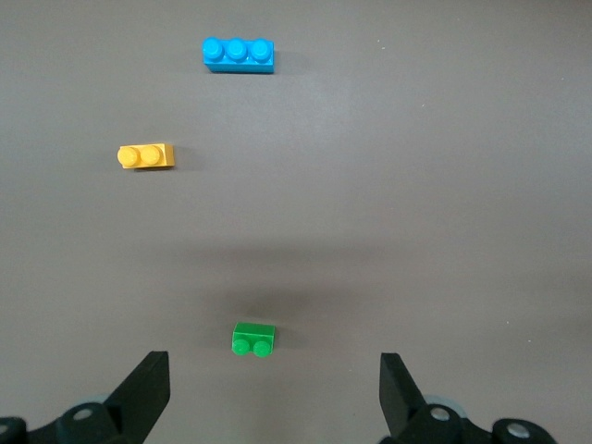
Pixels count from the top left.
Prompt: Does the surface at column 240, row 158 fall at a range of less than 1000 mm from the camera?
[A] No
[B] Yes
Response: B

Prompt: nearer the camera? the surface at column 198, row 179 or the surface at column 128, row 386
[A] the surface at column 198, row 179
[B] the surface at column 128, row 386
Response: B

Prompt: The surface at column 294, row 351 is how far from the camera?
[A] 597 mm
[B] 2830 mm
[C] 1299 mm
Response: A

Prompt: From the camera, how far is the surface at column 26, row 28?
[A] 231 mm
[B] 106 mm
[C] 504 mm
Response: C

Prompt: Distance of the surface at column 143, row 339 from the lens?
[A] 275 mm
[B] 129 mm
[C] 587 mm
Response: C

